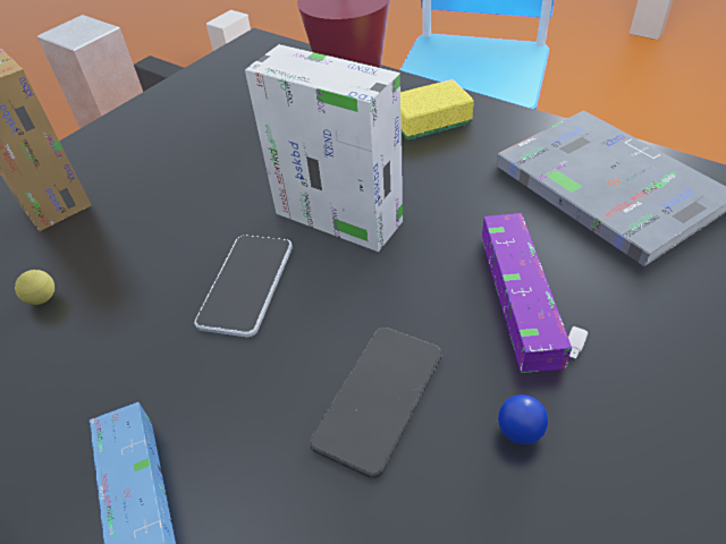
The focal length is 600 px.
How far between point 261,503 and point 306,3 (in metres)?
0.728

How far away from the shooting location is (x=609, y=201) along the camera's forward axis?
2.397 ft

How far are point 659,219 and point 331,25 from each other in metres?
0.527

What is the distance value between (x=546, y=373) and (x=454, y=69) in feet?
4.912

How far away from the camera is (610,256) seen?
2.281 ft

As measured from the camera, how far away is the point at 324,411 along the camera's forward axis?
579mm

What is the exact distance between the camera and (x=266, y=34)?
114.7 centimetres

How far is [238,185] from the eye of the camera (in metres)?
0.831

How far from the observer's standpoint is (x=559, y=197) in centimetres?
74.7

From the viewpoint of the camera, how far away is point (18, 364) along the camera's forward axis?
0.641 metres

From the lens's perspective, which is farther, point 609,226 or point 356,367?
point 609,226

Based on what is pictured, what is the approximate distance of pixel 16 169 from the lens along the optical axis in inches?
28.64

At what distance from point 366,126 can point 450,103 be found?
311mm

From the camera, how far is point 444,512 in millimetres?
506

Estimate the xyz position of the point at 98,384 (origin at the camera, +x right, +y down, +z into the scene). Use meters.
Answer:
(-0.270, 0.115, 0.616)

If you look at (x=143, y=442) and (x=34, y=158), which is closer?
(x=143, y=442)

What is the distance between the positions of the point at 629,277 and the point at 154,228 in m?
0.577

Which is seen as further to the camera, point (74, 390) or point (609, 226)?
point (609, 226)

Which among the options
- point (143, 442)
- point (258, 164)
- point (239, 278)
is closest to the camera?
point (143, 442)

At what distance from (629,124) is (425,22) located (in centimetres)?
97.7

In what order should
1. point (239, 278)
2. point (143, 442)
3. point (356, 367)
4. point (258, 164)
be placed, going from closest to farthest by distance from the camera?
point (143, 442) → point (356, 367) → point (239, 278) → point (258, 164)

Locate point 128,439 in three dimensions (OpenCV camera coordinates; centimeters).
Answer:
(-20.4, 14.6, 52.7)

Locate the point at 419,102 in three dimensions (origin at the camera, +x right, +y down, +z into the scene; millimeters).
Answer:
(81, -246, 876)
